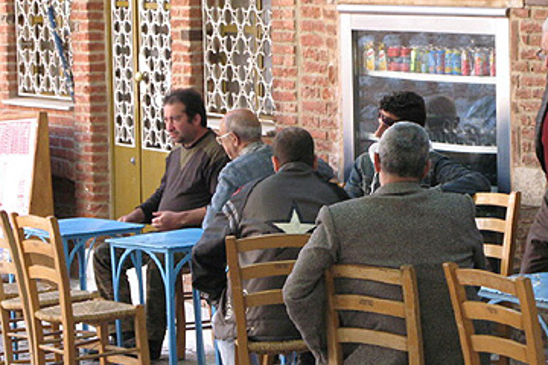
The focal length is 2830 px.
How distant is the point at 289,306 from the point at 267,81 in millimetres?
8170

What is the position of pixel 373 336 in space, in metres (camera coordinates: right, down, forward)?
(0.39, 0.60, 11.02)

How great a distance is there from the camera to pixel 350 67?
17301 mm

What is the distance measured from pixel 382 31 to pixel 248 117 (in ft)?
8.56

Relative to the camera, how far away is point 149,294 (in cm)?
1672

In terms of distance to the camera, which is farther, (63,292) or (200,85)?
(200,85)

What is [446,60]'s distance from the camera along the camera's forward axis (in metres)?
16.2

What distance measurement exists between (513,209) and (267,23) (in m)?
5.76

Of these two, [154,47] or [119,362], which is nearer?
[119,362]

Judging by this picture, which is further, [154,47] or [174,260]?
[154,47]

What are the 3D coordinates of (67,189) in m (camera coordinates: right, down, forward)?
(-1.67, 0.06, 22.95)

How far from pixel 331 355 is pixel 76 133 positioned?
11298mm

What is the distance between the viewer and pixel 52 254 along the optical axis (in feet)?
46.5

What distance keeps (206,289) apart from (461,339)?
314 cm

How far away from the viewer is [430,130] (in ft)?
54.4

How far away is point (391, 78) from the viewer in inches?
666

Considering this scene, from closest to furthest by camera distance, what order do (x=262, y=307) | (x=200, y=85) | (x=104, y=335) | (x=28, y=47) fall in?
(x=262, y=307) < (x=104, y=335) < (x=200, y=85) < (x=28, y=47)

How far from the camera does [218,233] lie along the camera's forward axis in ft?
43.7

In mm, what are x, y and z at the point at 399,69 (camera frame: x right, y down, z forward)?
(747, -675, 16823)

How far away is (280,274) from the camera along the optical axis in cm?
1229

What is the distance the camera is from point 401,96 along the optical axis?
14.5 meters

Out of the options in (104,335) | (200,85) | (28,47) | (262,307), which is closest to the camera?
(262,307)

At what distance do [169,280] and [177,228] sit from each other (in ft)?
5.58
